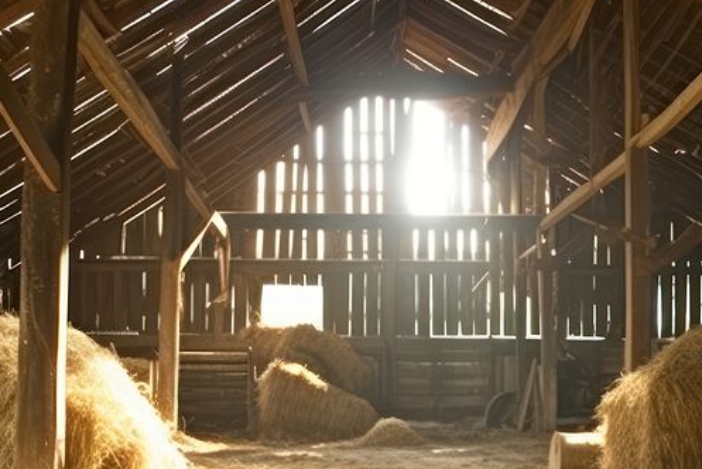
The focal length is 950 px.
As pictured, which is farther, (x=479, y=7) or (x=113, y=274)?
(x=113, y=274)

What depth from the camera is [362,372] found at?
14630 millimetres

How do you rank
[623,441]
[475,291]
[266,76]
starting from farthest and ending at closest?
[475,291]
[266,76]
[623,441]

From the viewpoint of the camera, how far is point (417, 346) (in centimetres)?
1595

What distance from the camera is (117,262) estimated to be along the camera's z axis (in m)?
17.0

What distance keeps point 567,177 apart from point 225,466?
9876mm

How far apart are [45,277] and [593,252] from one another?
13.2 meters

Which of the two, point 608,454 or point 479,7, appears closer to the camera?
point 608,454

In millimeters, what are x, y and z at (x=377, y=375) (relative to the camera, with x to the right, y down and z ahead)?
(451, 2354, 15880)

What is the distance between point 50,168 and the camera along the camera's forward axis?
4.80 meters

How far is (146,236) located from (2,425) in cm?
1266

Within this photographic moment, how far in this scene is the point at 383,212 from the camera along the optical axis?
16388 millimetres

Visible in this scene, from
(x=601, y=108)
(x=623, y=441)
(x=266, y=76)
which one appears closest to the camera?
(x=623, y=441)

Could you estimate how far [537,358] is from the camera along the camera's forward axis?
14.8 metres

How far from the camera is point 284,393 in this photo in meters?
13.0

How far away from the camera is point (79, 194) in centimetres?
1506

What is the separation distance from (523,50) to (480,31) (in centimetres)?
101

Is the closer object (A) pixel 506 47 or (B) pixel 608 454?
(B) pixel 608 454

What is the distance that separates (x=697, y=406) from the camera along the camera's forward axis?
6.22 meters

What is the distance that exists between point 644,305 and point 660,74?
432 centimetres

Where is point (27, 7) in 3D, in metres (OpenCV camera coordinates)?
(-2.50, -1.75, 8.00)

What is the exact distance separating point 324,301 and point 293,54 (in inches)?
198

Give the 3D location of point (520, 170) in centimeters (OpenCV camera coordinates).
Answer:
(278, -106, 1556)
